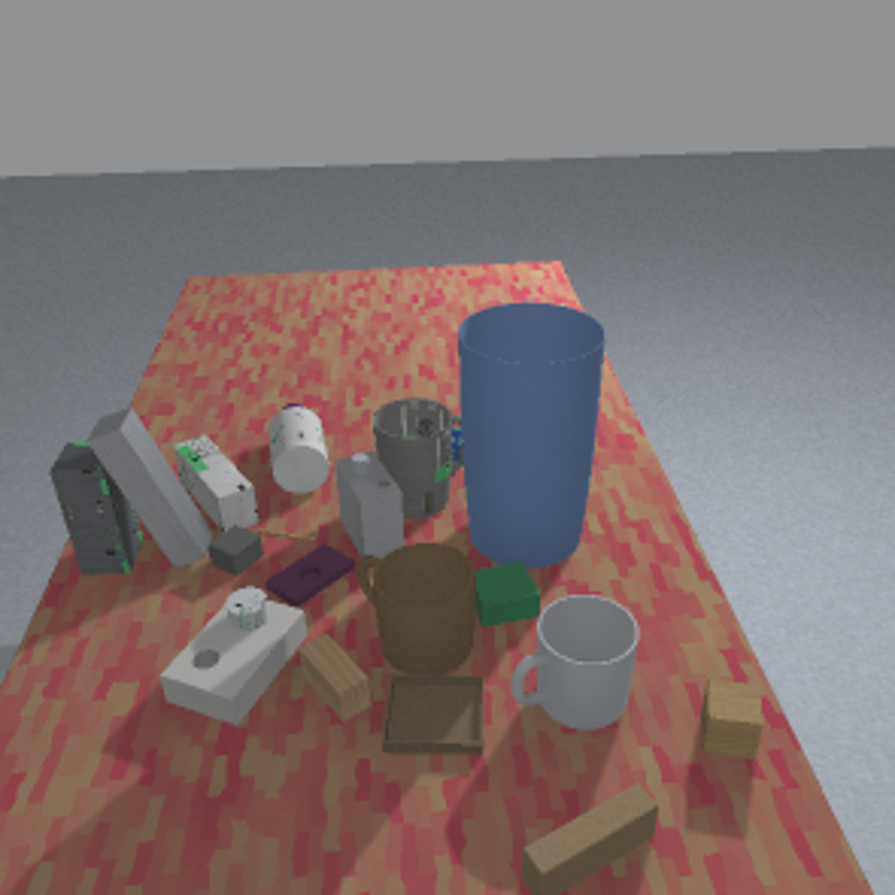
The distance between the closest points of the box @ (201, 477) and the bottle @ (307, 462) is 0.037m.
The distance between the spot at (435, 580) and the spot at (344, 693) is 0.144m.
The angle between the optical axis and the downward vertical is 58 deg.
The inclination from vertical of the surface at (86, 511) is 0 deg.
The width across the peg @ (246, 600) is 0.035m.
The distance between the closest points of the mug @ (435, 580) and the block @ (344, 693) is 0.037m.
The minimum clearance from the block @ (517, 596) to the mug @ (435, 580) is 0.010m.
